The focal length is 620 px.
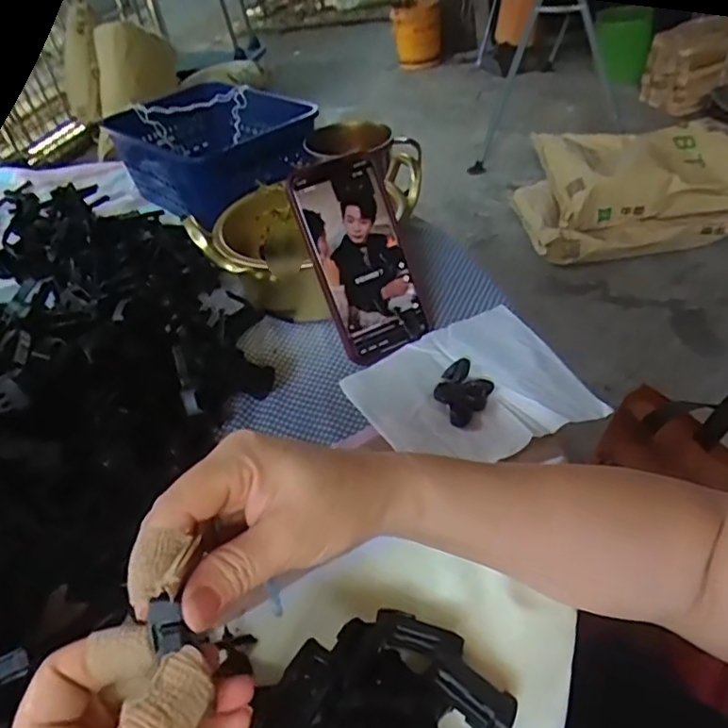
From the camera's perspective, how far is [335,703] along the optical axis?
0.894 ft

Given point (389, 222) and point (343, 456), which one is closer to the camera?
point (343, 456)

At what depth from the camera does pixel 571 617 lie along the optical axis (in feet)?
1.079

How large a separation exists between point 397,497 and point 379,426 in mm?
176

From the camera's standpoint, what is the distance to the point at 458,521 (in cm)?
29.3

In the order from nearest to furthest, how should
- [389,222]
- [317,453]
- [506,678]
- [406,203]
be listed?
1. [317,453]
2. [506,678]
3. [389,222]
4. [406,203]

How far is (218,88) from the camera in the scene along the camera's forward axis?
819 millimetres

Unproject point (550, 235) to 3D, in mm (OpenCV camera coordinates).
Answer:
(581, -402, 1919)

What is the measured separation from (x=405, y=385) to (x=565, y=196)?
76.88 inches

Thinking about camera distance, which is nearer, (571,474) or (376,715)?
(376,715)

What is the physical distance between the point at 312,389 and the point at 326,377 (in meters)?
0.016

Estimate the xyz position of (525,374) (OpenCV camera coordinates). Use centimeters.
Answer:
(12.3, 0.8, 46.9)

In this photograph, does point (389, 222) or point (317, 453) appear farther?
point (389, 222)

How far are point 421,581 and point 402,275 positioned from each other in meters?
0.251

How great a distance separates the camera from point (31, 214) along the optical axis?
31.92 inches

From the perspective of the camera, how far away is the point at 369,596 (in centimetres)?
34.2

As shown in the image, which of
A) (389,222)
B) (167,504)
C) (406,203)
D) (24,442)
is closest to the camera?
(167,504)

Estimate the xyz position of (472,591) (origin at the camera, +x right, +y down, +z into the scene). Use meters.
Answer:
(0.060, 0.126, 0.339)

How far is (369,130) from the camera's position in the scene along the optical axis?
2.214 ft

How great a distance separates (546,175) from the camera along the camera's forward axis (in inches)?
93.58

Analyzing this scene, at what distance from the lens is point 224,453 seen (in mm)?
249

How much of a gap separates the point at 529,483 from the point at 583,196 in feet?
6.602

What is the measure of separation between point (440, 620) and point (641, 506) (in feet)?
0.406
